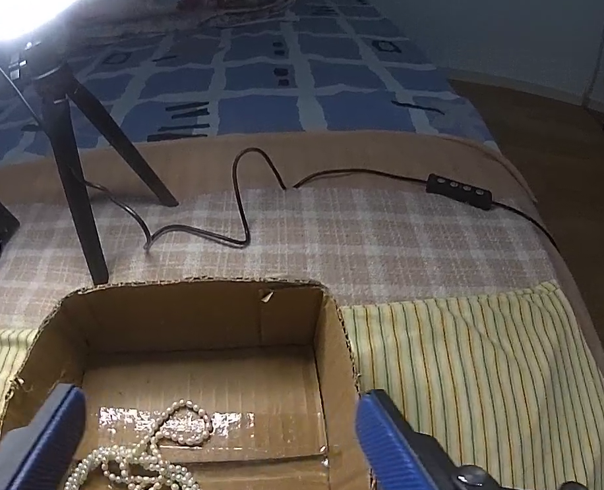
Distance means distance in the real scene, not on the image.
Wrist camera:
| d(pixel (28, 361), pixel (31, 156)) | 418 mm |
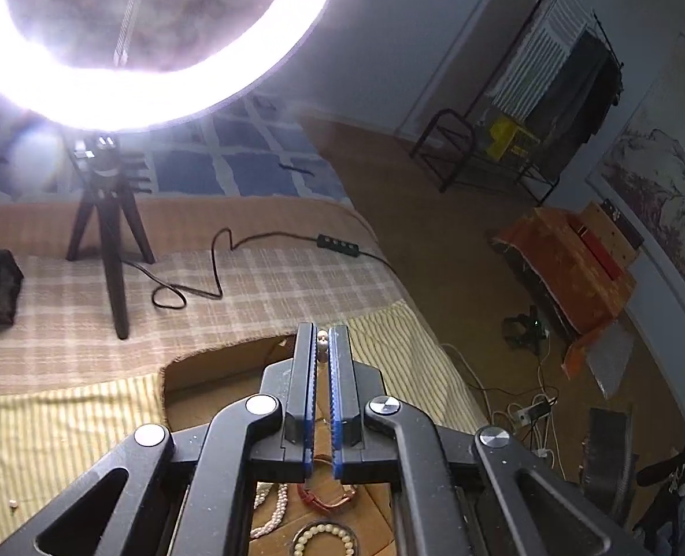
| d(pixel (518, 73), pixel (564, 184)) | 1664 mm |
